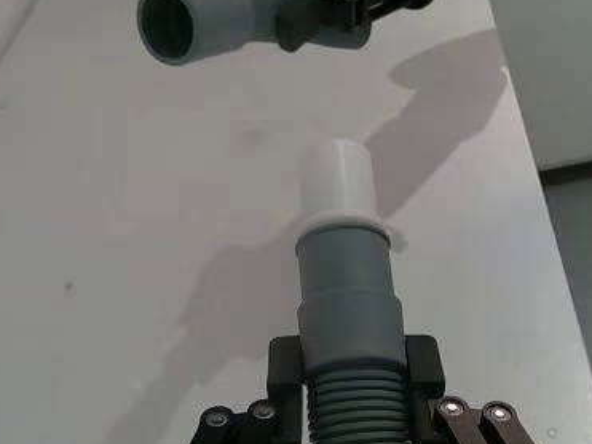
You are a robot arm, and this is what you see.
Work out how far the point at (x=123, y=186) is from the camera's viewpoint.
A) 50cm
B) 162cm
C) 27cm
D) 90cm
A
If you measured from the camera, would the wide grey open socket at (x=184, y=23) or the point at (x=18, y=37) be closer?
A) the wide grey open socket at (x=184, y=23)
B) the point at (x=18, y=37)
A
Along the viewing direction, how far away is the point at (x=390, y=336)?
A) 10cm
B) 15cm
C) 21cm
B
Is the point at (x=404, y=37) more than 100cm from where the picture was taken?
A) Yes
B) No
B
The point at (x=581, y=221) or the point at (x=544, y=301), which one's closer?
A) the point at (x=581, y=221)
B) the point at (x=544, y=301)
B
